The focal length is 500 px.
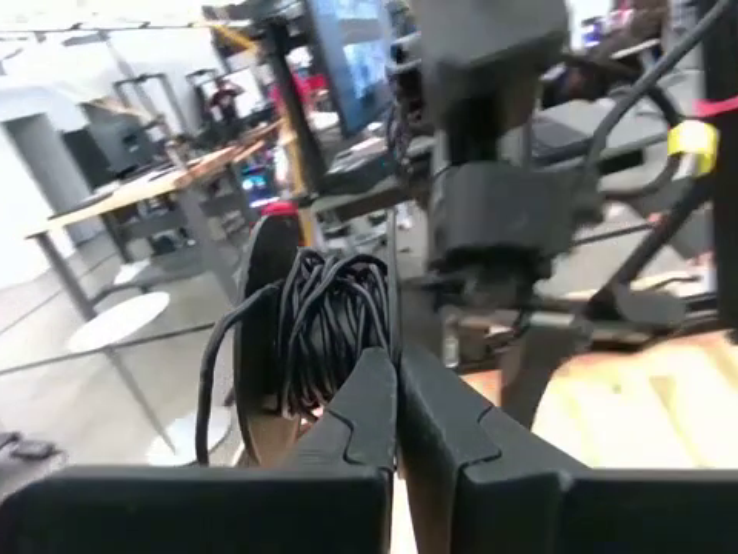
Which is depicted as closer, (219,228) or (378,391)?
(378,391)

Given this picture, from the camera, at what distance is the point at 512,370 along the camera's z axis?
0.804 ft

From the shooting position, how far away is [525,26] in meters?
0.199

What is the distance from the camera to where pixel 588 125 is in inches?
46.65

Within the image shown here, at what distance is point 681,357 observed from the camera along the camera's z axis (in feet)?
2.311

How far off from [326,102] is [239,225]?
2853 mm

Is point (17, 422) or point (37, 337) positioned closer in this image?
point (17, 422)

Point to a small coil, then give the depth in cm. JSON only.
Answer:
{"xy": [319, 330], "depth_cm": 13.1}

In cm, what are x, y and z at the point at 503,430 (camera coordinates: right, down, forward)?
(1.8, 2.1, 6.8)

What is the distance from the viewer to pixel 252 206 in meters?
3.516

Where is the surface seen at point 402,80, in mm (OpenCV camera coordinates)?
(18, -110, 282)

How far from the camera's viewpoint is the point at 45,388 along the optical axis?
3.295 meters

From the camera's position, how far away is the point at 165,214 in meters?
3.508

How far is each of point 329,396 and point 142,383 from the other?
319.1cm

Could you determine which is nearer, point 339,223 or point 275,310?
point 275,310

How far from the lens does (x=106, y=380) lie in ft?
10.271

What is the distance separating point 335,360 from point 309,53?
3.280 feet

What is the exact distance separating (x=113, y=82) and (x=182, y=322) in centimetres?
295.9
